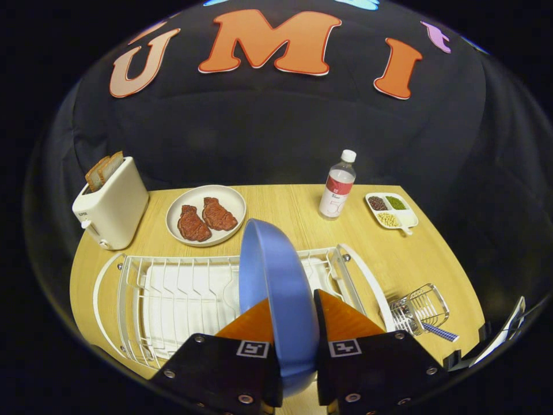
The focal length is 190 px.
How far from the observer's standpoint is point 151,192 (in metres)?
0.485

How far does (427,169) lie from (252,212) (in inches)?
28.64

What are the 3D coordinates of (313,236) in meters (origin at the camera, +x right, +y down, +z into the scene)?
(0.082, 0.072, 0.407)

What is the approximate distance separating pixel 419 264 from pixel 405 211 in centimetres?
19.8

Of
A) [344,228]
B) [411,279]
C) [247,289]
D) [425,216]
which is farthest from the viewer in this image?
[425,216]

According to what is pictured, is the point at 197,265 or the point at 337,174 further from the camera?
the point at 337,174

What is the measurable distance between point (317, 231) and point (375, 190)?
1.040 feet

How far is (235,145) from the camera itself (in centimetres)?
52.0

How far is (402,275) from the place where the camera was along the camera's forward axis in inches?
12.53

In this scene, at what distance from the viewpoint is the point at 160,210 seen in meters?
0.431

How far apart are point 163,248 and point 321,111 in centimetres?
55.6

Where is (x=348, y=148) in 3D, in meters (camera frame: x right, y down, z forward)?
(0.229, -0.223, 0.553)

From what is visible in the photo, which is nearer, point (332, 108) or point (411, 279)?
point (411, 279)

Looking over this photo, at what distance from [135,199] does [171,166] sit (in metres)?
0.218

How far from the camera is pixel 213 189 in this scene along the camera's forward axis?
479 mm

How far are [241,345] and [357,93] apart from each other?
61.4 cm

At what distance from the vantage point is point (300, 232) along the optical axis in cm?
41.3

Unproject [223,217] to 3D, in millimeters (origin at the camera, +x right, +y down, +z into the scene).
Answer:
(-121, 24, 414)

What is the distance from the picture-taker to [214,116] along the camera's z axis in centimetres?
44.6

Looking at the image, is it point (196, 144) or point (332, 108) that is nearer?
point (332, 108)

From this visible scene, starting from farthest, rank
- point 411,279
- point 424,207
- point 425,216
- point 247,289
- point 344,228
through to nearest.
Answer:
point 424,207 > point 425,216 > point 344,228 > point 411,279 > point 247,289

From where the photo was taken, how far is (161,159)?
0.520m

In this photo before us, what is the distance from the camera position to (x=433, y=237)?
41.1 centimetres
